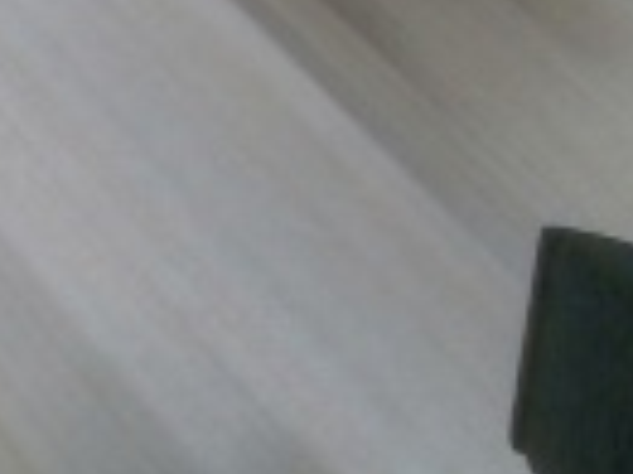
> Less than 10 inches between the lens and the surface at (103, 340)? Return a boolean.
True
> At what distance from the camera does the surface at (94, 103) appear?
6.0 inches
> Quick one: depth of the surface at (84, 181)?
5.8 inches
